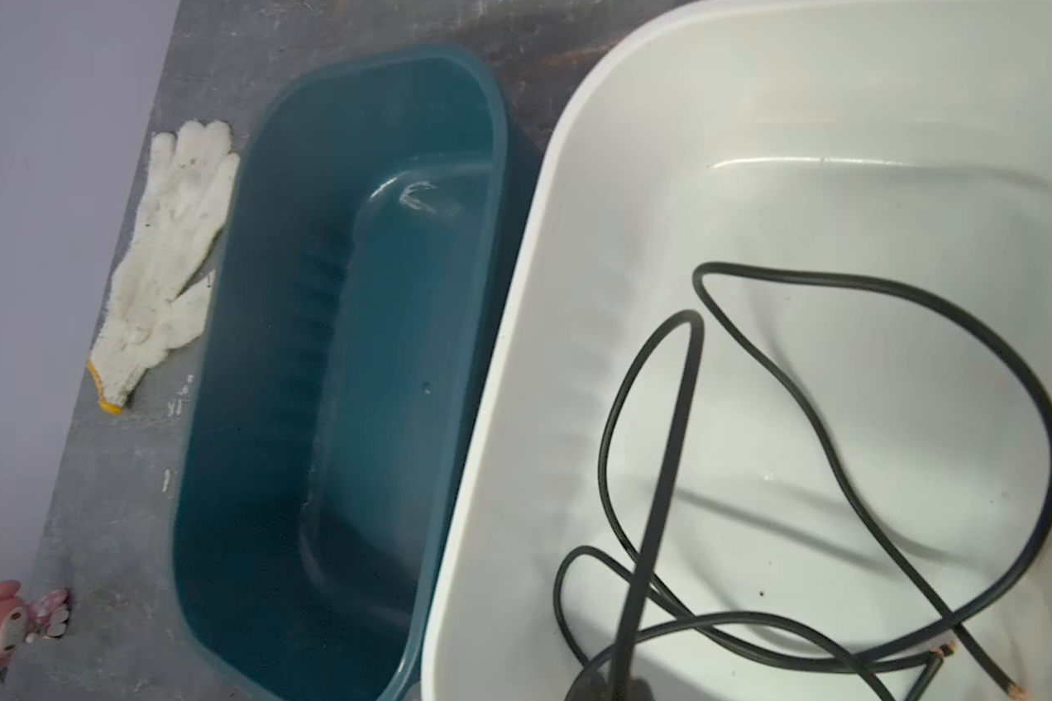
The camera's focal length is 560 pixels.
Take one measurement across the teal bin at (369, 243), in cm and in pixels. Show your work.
Actual size ≈ 24.5 cm
Edge pixels: (260, 696), (416, 49)
Size in pixels = √((416 - 260)² + (696 - 49)²) = 666 px
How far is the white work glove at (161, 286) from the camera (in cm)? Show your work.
Actual size ≈ 19.3 cm
Edge pixels: (132, 390), (207, 124)
Size in pixels = √((207 - 132)² + (390 - 124)²) = 276 px
Distance = focal length × actual size / size in pixels = 560 × 19.3 / 276 = 39.2 cm
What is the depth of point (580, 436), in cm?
21.8
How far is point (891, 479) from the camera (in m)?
0.181
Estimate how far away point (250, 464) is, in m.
0.281
